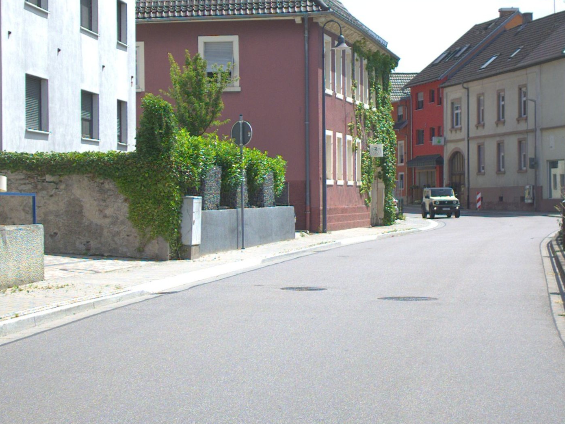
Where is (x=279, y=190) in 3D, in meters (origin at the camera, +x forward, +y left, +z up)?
(38.56, 0.09, 0.61)

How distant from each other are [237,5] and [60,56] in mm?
14450

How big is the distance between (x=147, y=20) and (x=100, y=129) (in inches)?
227

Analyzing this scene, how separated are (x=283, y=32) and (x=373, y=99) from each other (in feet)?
29.9

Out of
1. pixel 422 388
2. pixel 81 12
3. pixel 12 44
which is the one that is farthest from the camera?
pixel 81 12

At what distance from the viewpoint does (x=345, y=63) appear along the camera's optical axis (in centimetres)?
4945

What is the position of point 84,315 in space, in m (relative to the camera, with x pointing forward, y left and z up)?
(16.09, 2.29, -1.19)

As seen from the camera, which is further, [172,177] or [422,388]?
[172,177]

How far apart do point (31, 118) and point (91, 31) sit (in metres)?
5.54

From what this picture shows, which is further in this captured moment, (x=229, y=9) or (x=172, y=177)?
(x=229, y=9)

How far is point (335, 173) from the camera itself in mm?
46803

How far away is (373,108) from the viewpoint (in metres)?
54.8

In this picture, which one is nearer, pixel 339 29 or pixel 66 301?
pixel 66 301

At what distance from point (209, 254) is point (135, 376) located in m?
17.6

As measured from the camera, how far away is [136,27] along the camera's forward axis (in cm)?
4105

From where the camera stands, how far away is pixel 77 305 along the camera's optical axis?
16367 mm

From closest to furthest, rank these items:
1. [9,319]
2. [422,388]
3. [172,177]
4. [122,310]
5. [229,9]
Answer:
[422,388] < [9,319] < [122,310] < [172,177] < [229,9]

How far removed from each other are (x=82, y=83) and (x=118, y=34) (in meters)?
3.95

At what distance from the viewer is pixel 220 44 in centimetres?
4697

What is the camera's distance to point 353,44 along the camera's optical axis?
152 ft

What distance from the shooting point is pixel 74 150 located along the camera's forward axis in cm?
3421

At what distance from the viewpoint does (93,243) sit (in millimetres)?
27668

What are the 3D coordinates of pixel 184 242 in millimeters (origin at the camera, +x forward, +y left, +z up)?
(27973, 1978, -618)
